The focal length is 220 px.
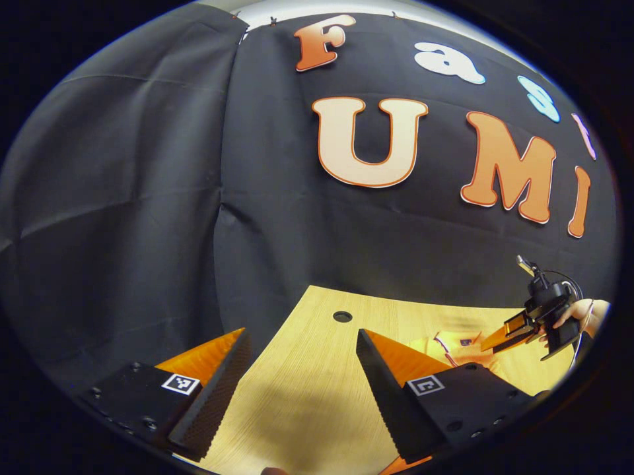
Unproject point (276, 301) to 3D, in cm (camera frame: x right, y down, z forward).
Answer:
(-14.7, 26.4, 72.9)

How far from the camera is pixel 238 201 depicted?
614 millimetres

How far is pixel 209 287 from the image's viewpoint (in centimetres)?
60.9

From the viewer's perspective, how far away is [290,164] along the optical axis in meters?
0.623

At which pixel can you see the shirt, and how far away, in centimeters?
(443, 346), 41.6 centimeters

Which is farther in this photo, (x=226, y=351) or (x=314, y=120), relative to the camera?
(x=314, y=120)

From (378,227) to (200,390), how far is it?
626mm

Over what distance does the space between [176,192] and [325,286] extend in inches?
24.08

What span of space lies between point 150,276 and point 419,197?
2.556ft

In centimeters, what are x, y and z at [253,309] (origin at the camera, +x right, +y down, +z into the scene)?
(-22.7, 29.6, 70.3)

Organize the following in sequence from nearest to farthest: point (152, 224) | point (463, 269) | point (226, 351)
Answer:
point (226, 351), point (152, 224), point (463, 269)

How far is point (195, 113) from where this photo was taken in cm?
44.7

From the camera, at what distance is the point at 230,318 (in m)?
0.672

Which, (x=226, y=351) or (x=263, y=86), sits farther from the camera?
(x=263, y=86)

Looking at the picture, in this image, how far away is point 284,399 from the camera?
0.913 ft

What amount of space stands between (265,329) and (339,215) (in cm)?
55.9

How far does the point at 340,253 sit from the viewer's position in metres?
0.699

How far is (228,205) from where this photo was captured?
619mm
